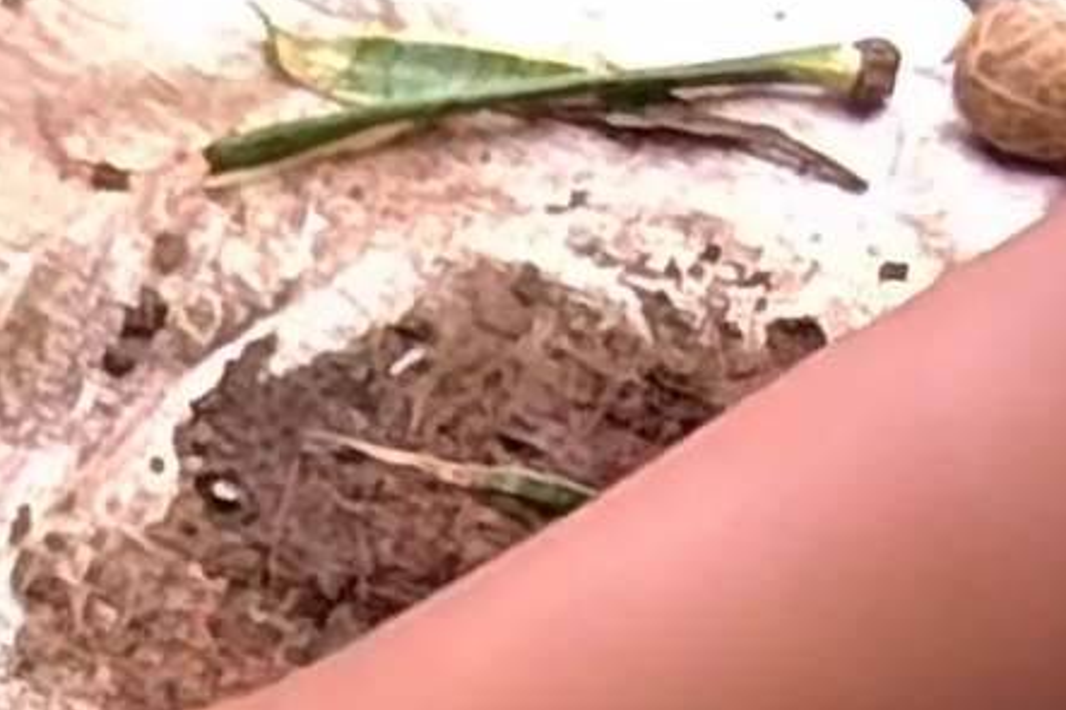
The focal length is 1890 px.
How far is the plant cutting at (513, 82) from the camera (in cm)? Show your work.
Endpoints: (276, 69), (899, 69)
Actual size ≈ 27.4 cm
Apparent size = 899 - 276 = 623 px
Depth = focal length × actual size / apparent size = 1890 × 27.4 / 623 = 83.1 cm
